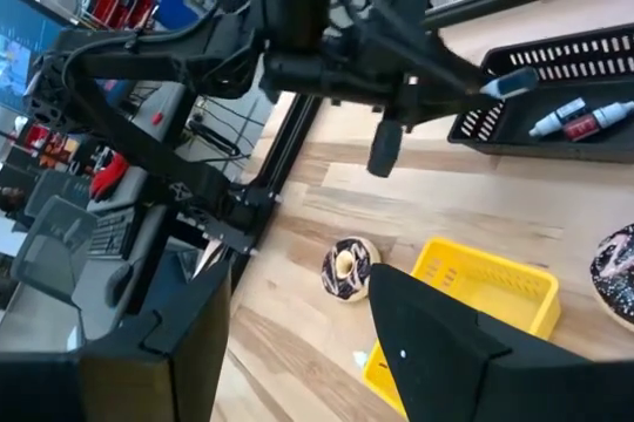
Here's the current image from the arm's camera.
Operator question: how far should I jog the arm left/right and up/down to center on the yellow basket @ [504, 287]?
A: right by 20.5 cm and down by 12.9 cm
B: left by 20.5 cm and down by 12.9 cm
C: left by 20.5 cm and up by 12.9 cm
D: right by 20.5 cm and up by 12.9 cm
Answer: A
tcp to the chocolate doughnut @ [350, 259] along the approach axis, how far
A: 132.6 cm
B: 65.8 cm
C: 32.6 cm
D: 16.2 cm
Answer: C
Which way is the chocolate doughnut @ [350, 259], left or right of the gripper jaws?
A: left
B: right
Answer: B
